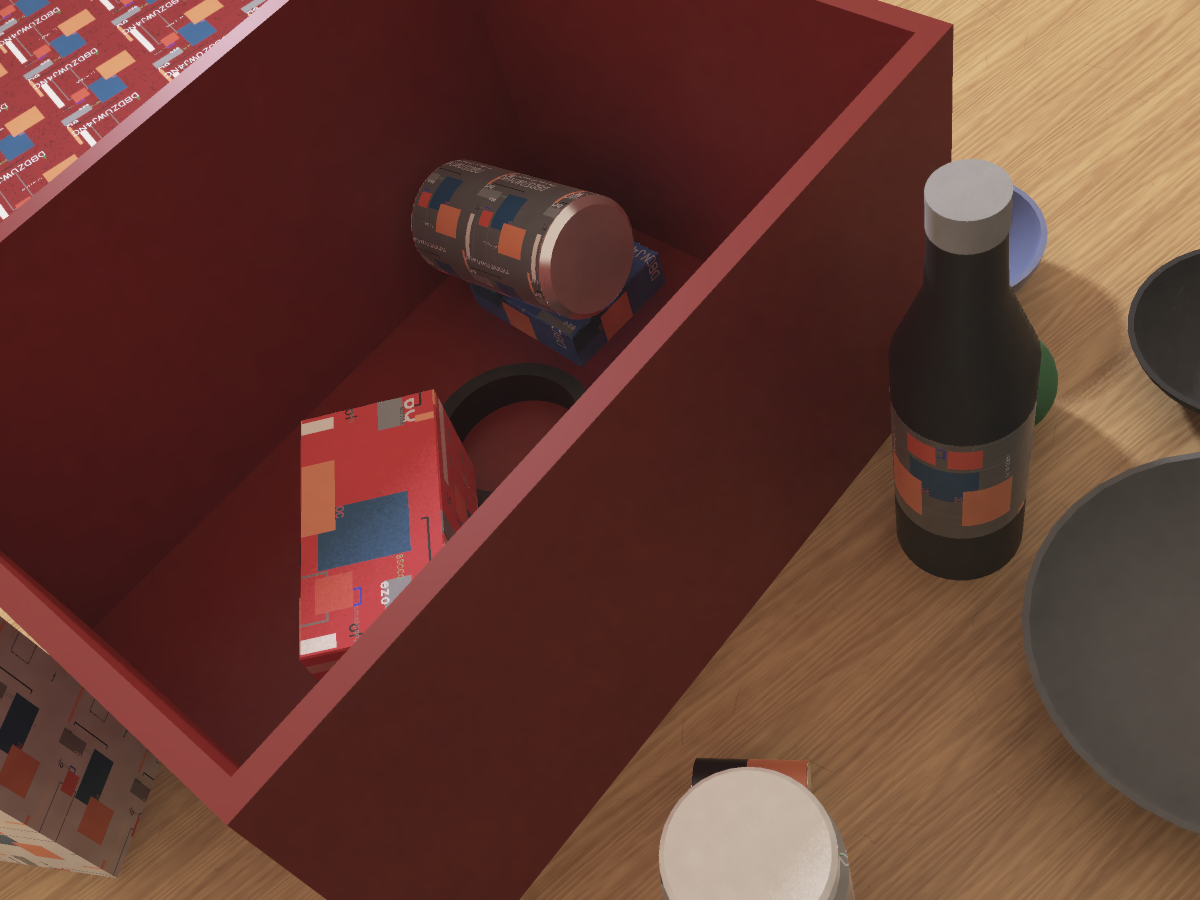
The picture puts point (738, 303) at a depth of 0.490 m.
Between the can seen at (524, 237) and point (2, 101), the distance is 1.855 m.
The picture puts point (523, 114) at a depth of 0.784 m.
The z-distance from the camera to the can seen at (524, 237) is 0.670 m.
